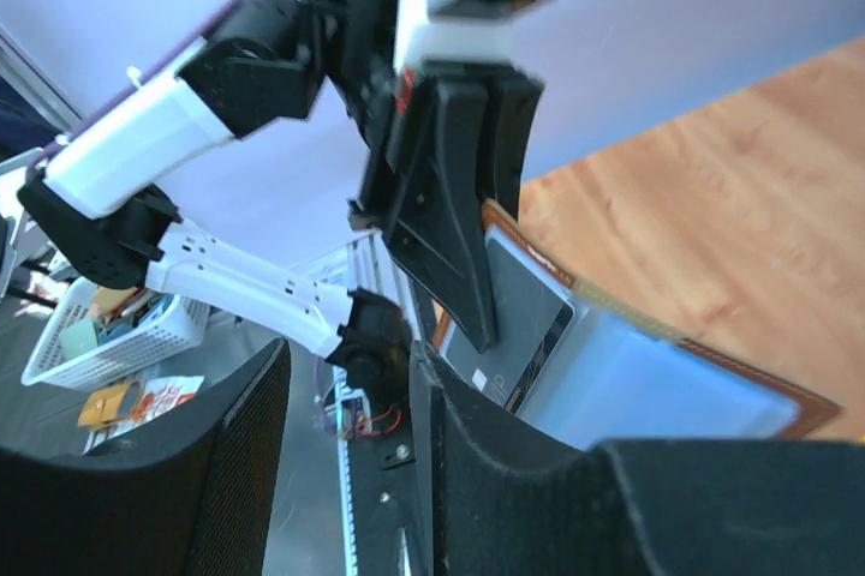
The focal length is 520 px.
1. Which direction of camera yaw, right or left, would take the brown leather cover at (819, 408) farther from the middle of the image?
left
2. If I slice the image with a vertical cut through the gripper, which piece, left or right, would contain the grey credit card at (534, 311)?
right
